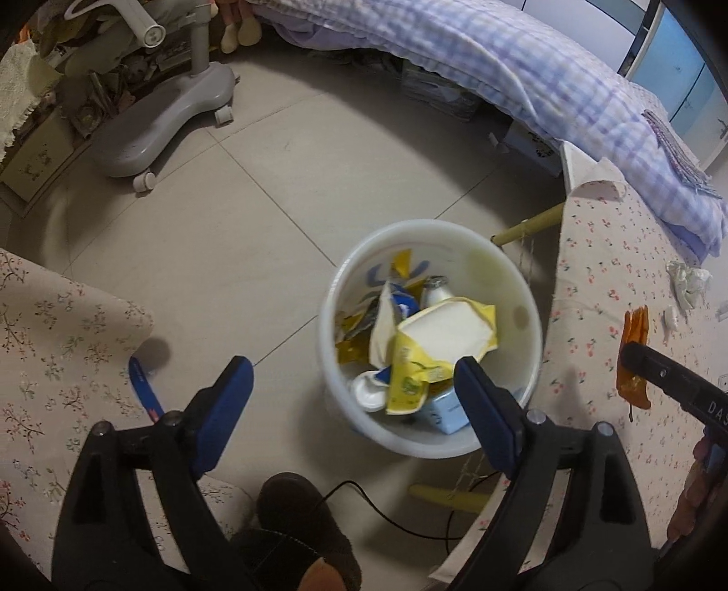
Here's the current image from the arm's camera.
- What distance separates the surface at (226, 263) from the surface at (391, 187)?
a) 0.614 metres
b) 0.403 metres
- b
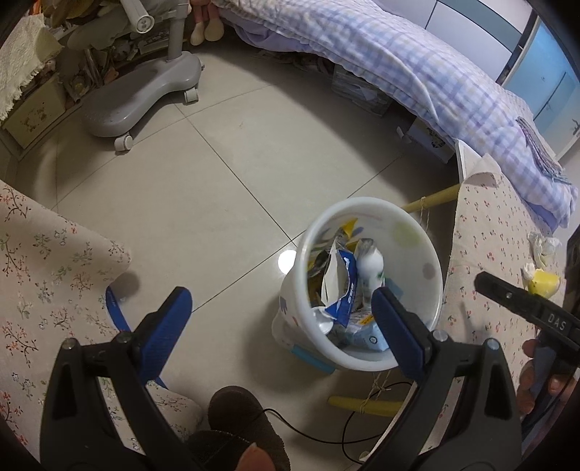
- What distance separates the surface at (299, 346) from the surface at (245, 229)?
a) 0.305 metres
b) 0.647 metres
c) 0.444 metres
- a
